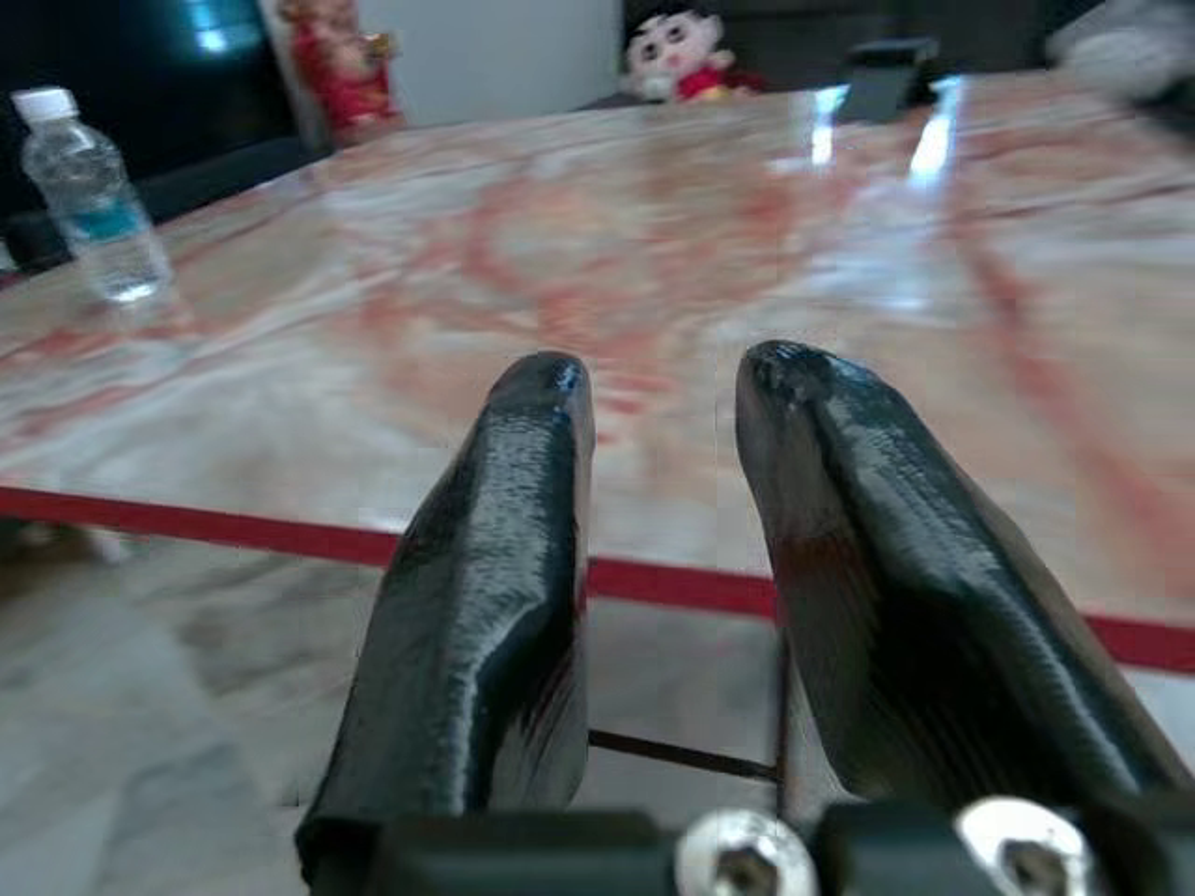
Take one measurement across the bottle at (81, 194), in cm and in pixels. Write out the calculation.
Real span ≈ 6.0 cm
Endpoints: (51, 212), (124, 171)
Apparent span = sqrt((124 - 51)^2 + (212 - 171)^2) = 84 px
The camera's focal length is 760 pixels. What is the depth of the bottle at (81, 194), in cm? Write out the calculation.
Distance = focal length * real span / apparent span = 760 * 6.0 / 84 = 54.3 cm
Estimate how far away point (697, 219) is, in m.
0.510
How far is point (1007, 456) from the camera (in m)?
0.246
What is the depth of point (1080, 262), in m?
0.366
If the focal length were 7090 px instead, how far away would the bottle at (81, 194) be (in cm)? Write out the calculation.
Distance = focal length * real span / apparent span = 7090 * 6.0 / 84 = 506.4 cm
